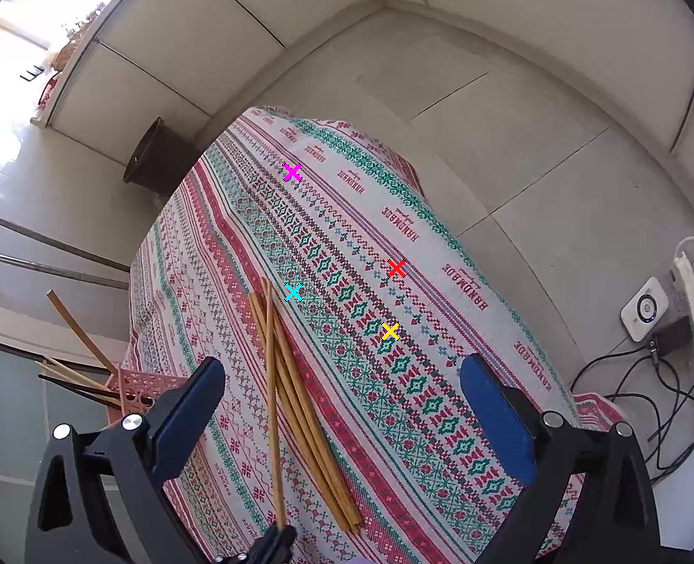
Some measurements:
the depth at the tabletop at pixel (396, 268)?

0.216 m

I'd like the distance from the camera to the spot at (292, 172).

0.309 m

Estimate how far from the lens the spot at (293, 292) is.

0.262 m

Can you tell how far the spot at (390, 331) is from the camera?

0.206 m

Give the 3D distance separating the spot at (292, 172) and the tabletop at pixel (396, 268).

0.176 m

